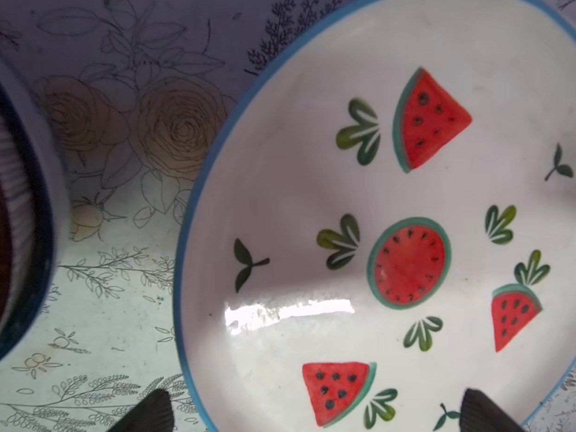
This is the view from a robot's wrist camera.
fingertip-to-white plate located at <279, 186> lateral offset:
Left 0.5 inches
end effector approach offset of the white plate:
1.6 inches
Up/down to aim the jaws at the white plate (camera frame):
Up
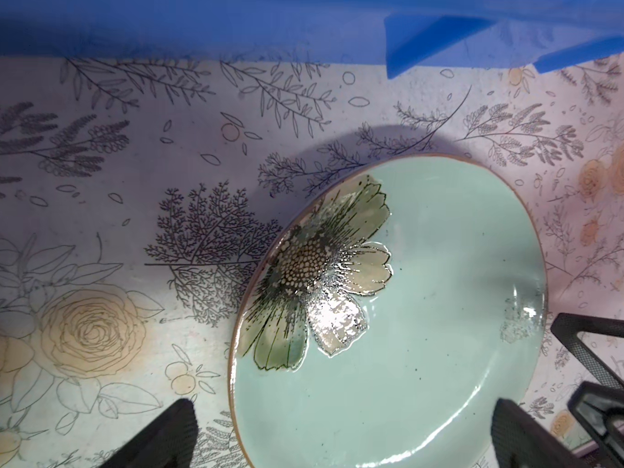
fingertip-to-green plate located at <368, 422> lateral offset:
Right 0.6 inches
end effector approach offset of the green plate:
2.2 inches
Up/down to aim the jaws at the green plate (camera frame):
Down
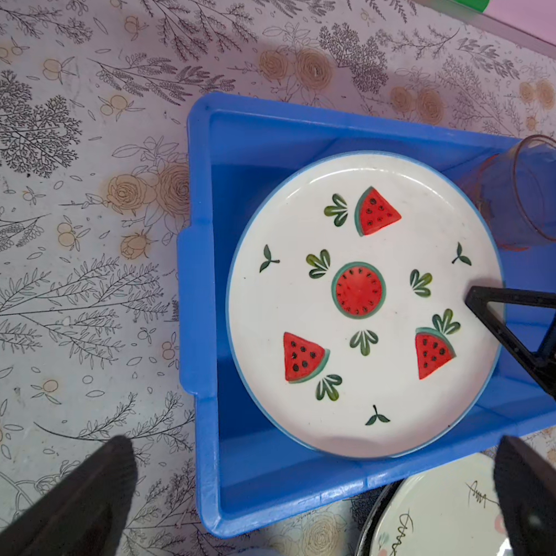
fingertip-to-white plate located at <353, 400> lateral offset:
Right 1.1 inches
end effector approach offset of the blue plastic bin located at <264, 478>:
3.8 inches
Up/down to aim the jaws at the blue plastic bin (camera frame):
Down
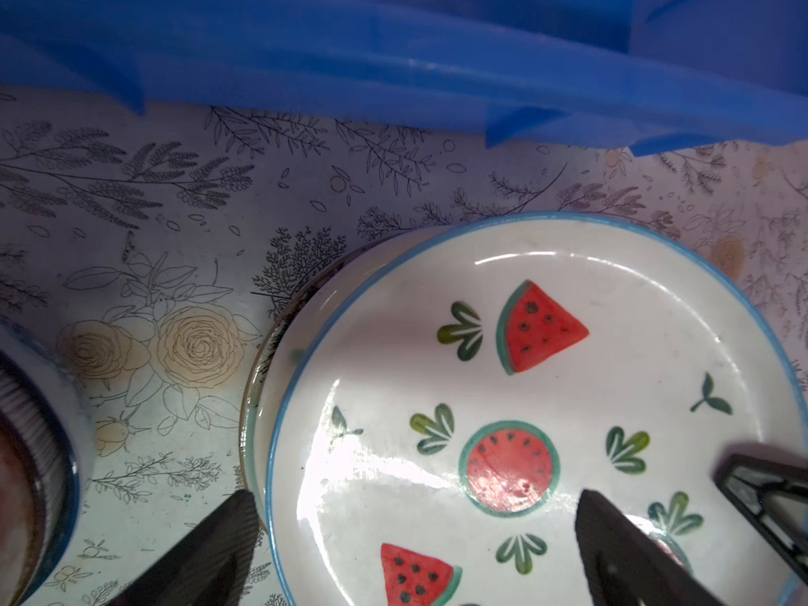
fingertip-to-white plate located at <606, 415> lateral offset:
Right 3.1 inches
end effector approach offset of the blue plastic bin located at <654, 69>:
2.2 inches
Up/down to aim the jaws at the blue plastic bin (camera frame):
Up
